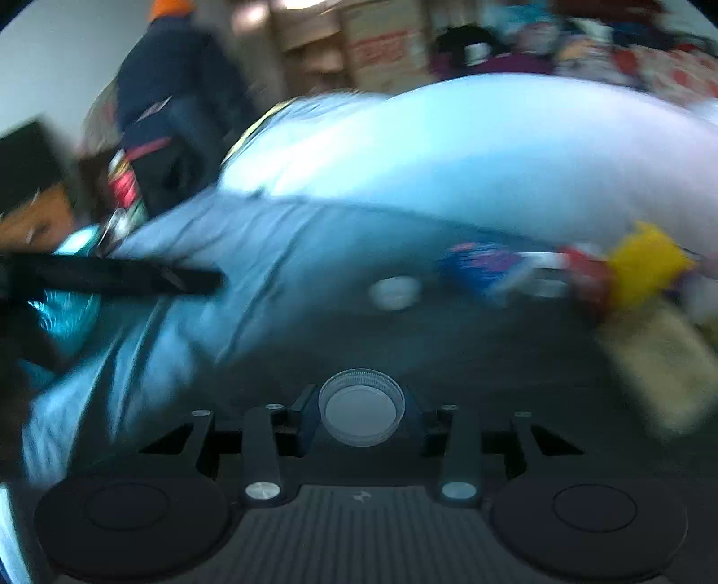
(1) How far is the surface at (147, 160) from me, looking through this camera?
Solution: 80.4 centimetres, roughly.
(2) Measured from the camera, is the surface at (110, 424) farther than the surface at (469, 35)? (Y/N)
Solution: N
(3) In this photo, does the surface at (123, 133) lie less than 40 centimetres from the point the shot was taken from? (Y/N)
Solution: N
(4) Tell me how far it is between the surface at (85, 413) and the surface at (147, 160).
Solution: Best guess: 93.4 centimetres.
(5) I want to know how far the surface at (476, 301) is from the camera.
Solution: Somewhere near 25.3 centimetres.
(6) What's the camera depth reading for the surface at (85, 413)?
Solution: It's about 20.2 centimetres away.
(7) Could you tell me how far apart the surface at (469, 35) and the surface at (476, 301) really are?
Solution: Somewhere around 164.2 centimetres.
